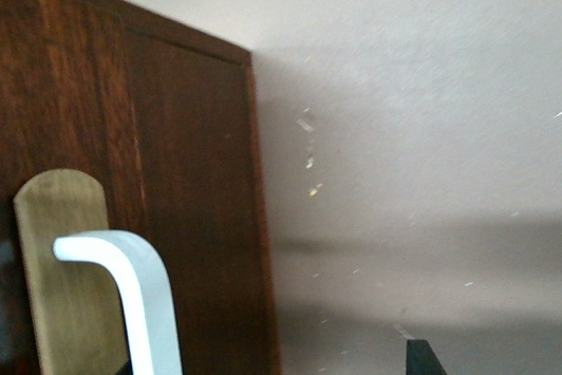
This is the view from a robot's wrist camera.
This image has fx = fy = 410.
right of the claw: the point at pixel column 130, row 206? no
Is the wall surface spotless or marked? It is marked with small chips and scuffs.
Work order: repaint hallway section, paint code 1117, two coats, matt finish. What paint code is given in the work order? 1117
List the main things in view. wooden door, handle, backplate, wall
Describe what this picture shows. A dark brown wooden door with a pale lever handle on a brass-coloured plate stands beside a scuffed grey wall.
